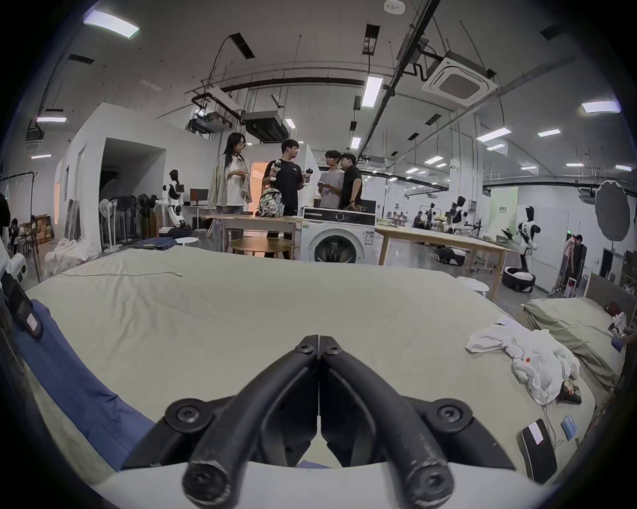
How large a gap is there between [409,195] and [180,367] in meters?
8.465

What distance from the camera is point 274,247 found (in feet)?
5.954

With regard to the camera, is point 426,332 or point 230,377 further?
point 426,332

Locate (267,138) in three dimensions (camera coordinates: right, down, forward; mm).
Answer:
(-1713, -3879, 5402)

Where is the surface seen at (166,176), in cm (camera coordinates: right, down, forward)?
(-397.1, -205.4, 360.3)

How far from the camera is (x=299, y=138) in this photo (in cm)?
810.9

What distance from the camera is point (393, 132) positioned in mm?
7450

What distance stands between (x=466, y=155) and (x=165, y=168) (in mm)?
9217

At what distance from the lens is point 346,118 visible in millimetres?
7012

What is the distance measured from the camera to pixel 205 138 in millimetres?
4798

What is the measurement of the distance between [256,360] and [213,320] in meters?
0.172

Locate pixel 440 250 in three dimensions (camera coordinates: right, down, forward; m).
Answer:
(2.719, -0.093, 3.661)

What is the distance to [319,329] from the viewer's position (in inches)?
17.28

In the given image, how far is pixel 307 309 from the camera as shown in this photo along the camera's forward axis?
1.739ft

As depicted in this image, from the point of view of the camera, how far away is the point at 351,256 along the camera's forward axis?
1.559 metres

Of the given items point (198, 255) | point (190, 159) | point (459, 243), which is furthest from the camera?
point (190, 159)

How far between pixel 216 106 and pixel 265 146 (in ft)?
7.636

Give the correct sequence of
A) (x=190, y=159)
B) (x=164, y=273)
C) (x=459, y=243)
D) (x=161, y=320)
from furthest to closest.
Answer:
1. (x=190, y=159)
2. (x=459, y=243)
3. (x=164, y=273)
4. (x=161, y=320)

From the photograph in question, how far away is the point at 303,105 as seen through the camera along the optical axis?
617.0cm

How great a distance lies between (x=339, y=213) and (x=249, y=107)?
6378mm

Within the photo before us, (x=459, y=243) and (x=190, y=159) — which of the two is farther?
(x=190, y=159)

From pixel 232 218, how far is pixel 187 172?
4.665m

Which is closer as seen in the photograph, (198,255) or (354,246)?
(198,255)
